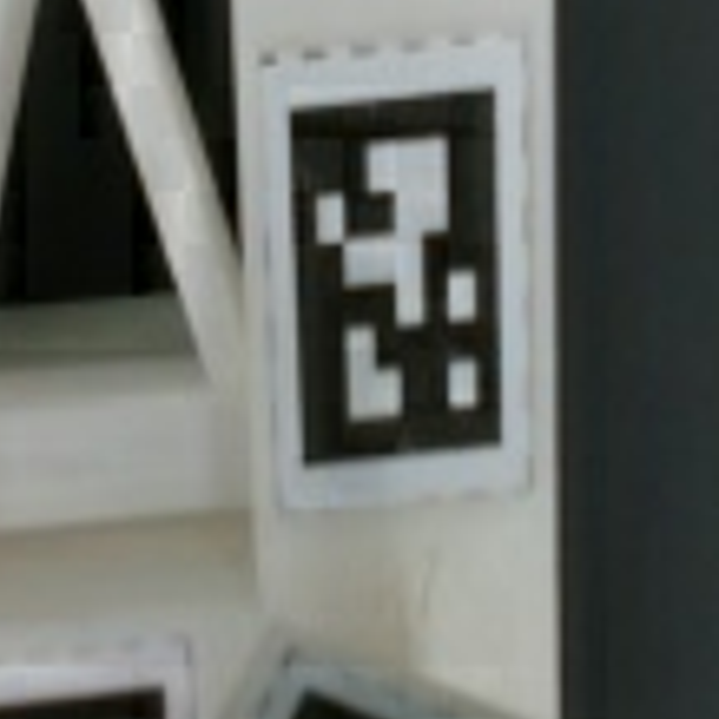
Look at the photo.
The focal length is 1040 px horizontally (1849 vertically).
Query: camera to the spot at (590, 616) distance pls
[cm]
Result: 21.0 centimeters.
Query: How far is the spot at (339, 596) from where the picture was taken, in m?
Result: About 0.104 meters.
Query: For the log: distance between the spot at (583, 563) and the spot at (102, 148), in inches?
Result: ~4.1 inches
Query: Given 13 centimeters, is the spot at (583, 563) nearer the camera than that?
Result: nope
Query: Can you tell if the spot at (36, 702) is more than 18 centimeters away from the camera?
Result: nope
